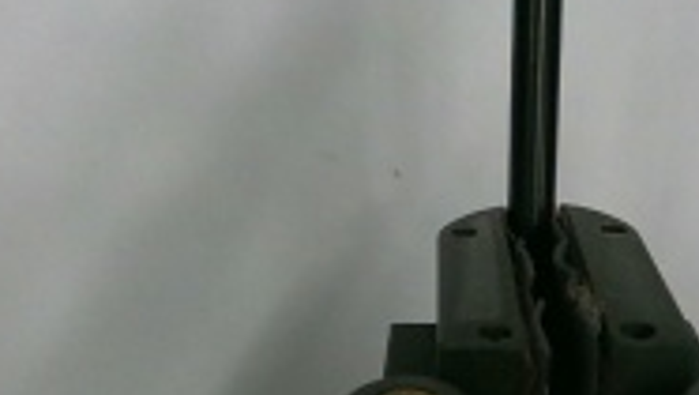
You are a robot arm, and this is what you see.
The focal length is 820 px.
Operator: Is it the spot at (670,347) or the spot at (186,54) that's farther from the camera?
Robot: the spot at (186,54)
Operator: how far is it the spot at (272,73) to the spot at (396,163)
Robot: 3.1 cm
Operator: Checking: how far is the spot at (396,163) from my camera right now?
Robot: 16.2 cm
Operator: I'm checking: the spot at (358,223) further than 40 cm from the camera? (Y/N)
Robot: N
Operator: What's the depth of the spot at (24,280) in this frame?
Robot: 16.6 cm
